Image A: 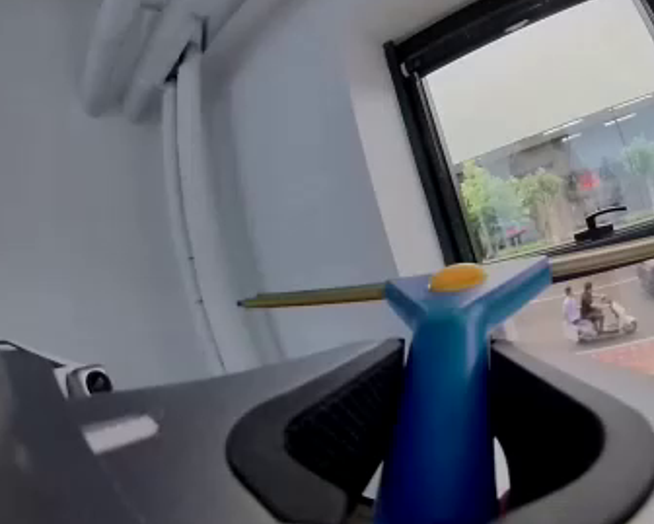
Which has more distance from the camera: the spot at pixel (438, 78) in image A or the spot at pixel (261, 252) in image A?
The spot at pixel (261, 252) in image A
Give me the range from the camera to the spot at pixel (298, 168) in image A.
90.1 centimetres
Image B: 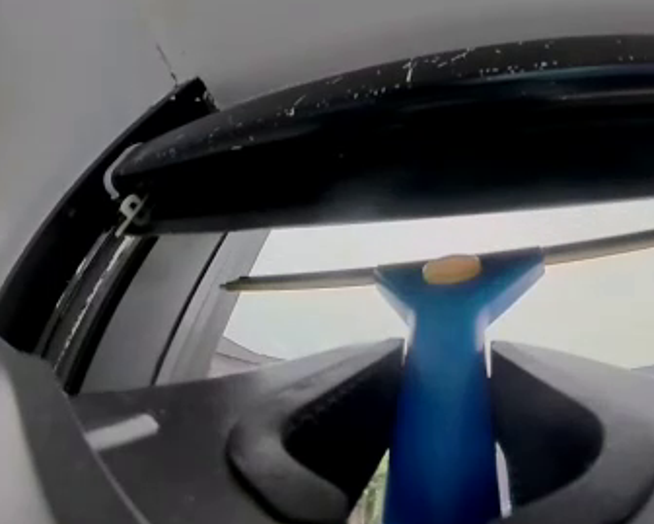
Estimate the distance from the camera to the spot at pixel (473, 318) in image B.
9.7 centimetres
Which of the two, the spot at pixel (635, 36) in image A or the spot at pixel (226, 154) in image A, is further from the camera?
The spot at pixel (226, 154) in image A
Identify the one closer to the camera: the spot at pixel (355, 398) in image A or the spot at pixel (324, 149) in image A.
The spot at pixel (355, 398) in image A
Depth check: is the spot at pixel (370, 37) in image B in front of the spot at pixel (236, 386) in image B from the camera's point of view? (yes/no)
No
